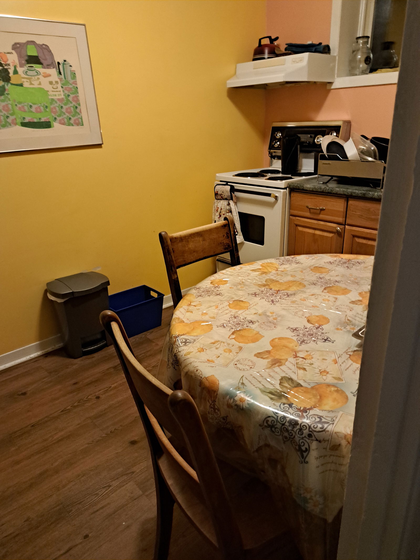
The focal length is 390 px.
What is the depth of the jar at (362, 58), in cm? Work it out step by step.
Endpoints: (360, 36), (360, 75)
Real size ≈ 23.3 cm
Apparent size = 75 - 36 = 39 px
Depth = focal length · real size / apparent size = 390 · 23.3 / 39 = 233.0 cm
